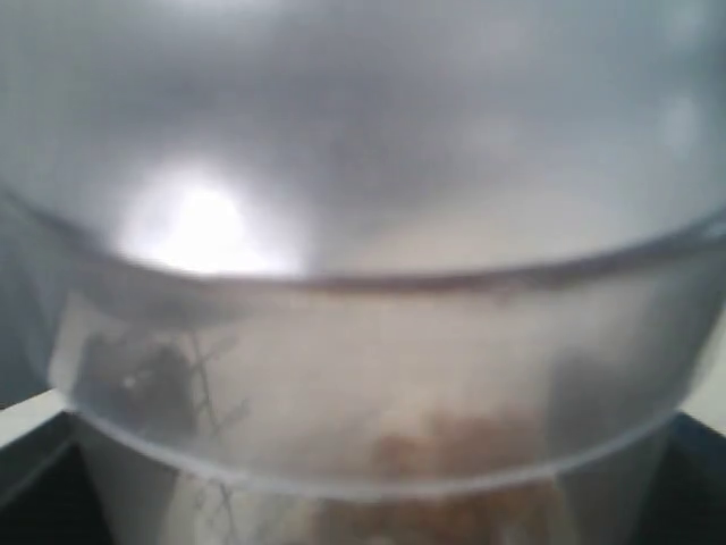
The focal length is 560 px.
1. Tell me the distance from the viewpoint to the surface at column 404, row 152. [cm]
24.9
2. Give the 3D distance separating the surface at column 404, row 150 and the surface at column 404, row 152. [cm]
0.1
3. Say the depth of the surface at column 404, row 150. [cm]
24.9
